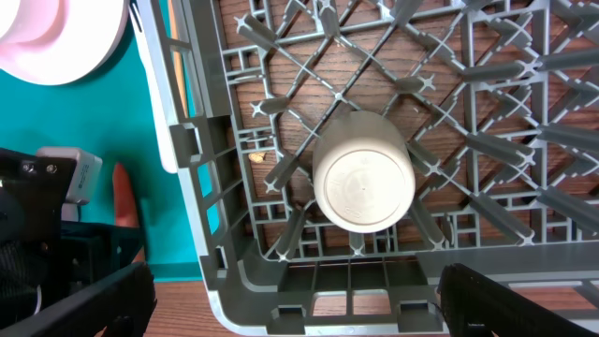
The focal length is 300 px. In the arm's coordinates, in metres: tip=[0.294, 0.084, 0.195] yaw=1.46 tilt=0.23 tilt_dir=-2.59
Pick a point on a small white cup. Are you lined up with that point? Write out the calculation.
Small white cup: pixel (363, 185)
Going straight down, the gripper lands at: (317, 192)
Offset right in the picture ≈ 0.026 m
Offset up in the picture ≈ 0.006 m
Picture right, in the arm's axes = (cos(yaw), sin(yaw)) = (cos(1.46), sin(1.46)) = (0.111, 0.994)
Picture up, in the arm's axes = (-sin(yaw), cos(yaw)) = (-0.994, 0.111)
Move = offset right × picture right + offset up × picture up = 0.026 × (0.111, 0.994) + 0.006 × (-0.994, 0.111) = (-0.003, 0.027) m
Target = tip + move = (0.294, 0.084) + (-0.003, 0.027) = (0.291, 0.111) m
Distance to move = √((-0.003)² + 0.027²) = 0.027 m
Lined up (within 0.02 m)? 0.027 ≥ 0.02, so no
